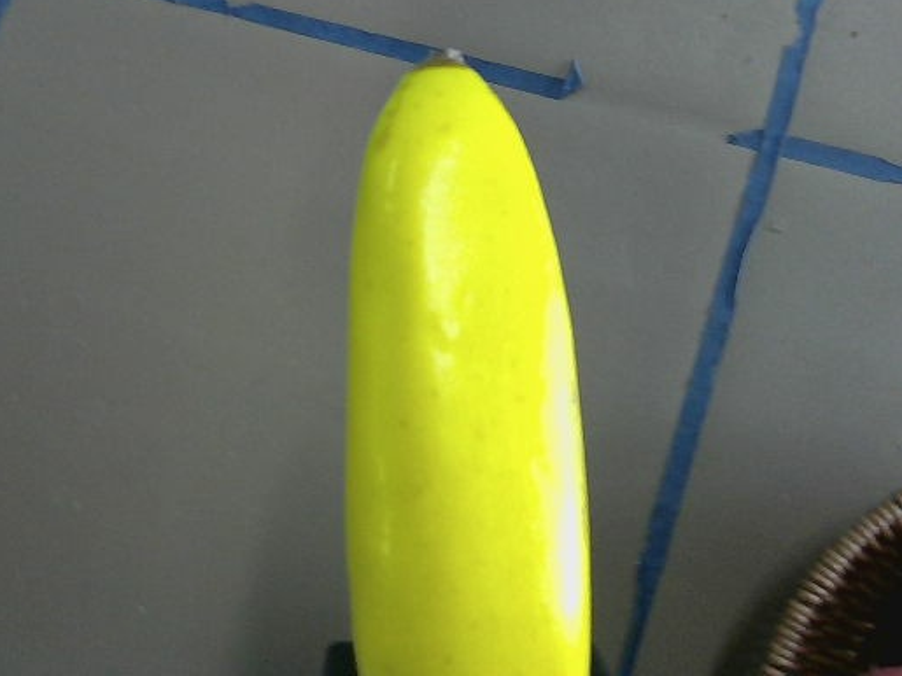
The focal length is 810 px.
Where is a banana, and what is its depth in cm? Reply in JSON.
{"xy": [465, 443], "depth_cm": 11.3}
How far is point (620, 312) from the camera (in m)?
0.355
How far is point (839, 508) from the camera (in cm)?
32.7
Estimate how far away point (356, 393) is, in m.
0.126
